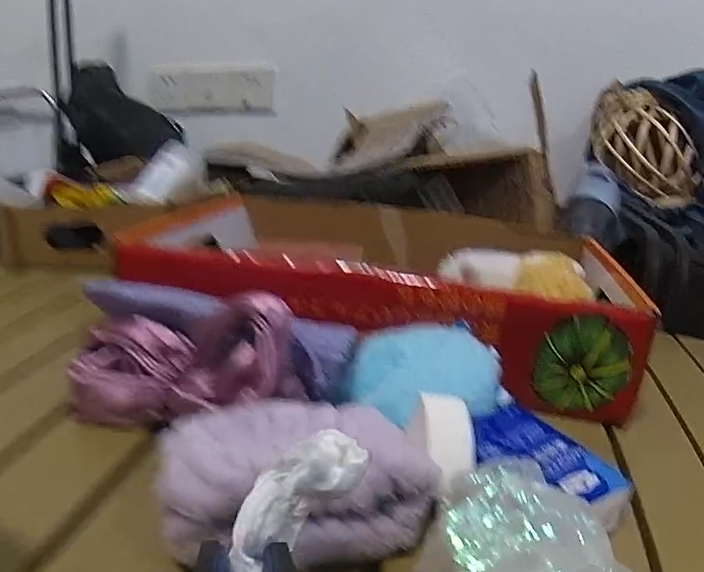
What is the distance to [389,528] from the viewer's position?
0.203m

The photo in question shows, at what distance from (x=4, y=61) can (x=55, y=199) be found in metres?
0.837

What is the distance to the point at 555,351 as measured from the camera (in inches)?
12.80

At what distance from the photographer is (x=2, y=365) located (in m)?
0.348

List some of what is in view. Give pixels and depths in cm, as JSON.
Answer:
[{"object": "iridescent plastic bag", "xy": [529, 543], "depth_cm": 14.7}, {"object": "light blue ball", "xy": [422, 367], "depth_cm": 29.2}, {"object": "red cardboard box", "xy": [422, 305], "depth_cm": 33.3}, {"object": "crumpled white cloth", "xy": [291, 494], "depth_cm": 14.4}]

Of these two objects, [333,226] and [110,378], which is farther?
[333,226]

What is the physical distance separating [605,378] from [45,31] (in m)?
1.290

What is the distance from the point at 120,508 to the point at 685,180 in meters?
0.926

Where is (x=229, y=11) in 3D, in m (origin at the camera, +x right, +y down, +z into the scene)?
(-0.210, -0.541, 1.090)

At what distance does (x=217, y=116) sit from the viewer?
1147 mm

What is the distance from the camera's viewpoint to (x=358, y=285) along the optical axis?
1.110ft

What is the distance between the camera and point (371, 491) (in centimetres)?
19.8

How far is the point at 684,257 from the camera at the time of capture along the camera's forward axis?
0.526 metres

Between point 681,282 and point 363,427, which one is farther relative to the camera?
point 681,282

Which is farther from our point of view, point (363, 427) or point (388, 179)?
point (388, 179)

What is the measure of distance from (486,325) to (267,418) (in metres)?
0.155

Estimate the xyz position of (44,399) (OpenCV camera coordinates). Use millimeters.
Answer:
(-171, 59, 307)

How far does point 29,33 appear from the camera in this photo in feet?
3.742
